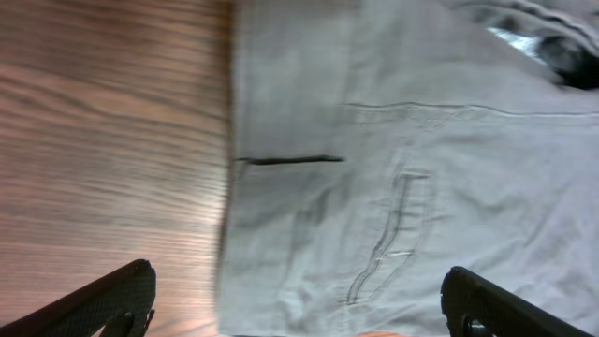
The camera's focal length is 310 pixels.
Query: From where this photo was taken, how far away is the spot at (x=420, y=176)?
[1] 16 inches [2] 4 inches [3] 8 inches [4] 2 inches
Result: 3
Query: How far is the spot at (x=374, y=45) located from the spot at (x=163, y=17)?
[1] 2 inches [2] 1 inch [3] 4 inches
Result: 3
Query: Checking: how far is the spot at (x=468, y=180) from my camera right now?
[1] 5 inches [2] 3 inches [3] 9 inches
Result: 3
